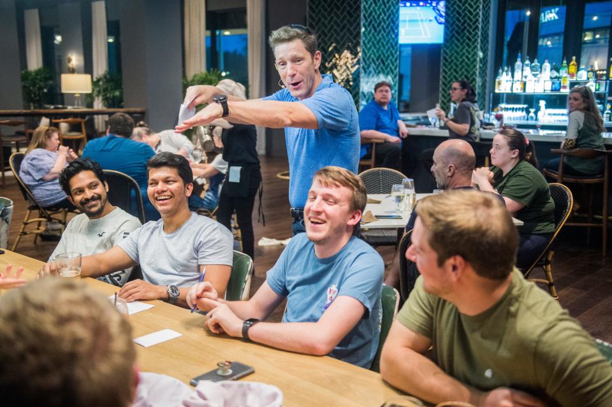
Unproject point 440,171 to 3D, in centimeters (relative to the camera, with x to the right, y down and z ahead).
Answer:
(75, -18, 331)

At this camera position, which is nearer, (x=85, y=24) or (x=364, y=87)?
(x=364, y=87)

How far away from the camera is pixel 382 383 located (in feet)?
4.90

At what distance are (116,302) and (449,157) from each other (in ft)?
7.00

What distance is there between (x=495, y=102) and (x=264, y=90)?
18.3 ft

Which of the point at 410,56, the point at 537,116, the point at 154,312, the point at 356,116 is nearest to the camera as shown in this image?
the point at 154,312

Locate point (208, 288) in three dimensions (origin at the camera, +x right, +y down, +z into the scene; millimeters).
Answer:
(-320, 281, 1950)

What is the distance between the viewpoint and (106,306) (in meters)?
0.72

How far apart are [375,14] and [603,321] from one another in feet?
22.5

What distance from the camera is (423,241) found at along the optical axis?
1.35 meters

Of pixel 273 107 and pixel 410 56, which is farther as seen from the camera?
pixel 410 56

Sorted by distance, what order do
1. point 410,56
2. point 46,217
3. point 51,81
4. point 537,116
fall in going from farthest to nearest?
1. point 51,81
2. point 410,56
3. point 537,116
4. point 46,217

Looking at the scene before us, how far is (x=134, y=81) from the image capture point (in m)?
8.48

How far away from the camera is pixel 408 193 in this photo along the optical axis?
3.81 metres

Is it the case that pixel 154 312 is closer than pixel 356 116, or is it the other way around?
pixel 154 312

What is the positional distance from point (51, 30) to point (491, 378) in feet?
54.3

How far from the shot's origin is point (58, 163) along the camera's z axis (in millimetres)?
5492

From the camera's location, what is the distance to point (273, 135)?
43.6 ft

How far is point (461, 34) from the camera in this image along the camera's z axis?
9383mm

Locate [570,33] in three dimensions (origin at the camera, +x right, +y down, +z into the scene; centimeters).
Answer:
(392, -252, 880)

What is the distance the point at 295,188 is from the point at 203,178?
2.82 m

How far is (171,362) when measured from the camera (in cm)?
162

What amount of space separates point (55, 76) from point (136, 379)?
53.9ft
